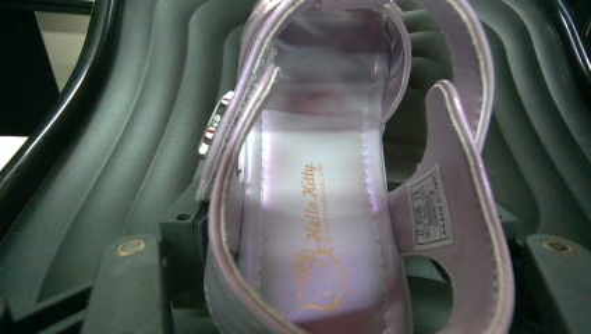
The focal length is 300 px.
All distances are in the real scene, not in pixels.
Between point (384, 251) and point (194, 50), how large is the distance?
13.9cm

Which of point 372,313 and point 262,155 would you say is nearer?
point 372,313

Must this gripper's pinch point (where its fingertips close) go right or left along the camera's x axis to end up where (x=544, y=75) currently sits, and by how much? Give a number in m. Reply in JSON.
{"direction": "right", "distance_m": 0.133}

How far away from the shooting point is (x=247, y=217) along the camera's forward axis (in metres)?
0.086

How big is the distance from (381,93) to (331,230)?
0.055 m

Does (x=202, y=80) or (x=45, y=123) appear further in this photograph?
(x=202, y=80)

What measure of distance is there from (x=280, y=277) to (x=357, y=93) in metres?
0.069

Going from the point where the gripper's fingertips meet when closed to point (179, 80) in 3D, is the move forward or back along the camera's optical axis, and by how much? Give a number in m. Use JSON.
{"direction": "forward", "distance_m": 0.037}

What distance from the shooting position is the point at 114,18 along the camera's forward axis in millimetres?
160

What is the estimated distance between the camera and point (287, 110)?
109mm

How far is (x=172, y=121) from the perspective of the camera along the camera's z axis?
0.446ft

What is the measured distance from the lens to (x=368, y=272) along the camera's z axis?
0.079m

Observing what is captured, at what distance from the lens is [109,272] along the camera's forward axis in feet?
0.186

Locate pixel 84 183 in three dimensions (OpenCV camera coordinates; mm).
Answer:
(-82, 6, 117)

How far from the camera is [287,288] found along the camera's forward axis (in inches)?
3.02

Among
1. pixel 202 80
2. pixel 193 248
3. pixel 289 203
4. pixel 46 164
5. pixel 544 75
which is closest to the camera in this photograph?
pixel 193 248

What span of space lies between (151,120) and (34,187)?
50 mm

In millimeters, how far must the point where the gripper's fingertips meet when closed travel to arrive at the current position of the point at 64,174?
100

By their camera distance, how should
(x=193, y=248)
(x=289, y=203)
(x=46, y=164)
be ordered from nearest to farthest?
(x=193, y=248)
(x=289, y=203)
(x=46, y=164)

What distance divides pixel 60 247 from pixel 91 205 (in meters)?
0.017

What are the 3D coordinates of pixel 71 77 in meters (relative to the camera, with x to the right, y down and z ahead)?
(-0.100, -0.040, 0.134)

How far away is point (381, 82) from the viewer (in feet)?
0.364

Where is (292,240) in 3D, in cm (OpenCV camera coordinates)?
(-0.1, 2.0, 8.3)

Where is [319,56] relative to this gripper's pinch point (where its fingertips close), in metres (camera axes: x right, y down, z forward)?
(-0.001, -0.049, 0.000)

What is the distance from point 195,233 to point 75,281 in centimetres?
6.4

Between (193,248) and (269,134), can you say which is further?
(269,134)

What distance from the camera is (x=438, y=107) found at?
74mm
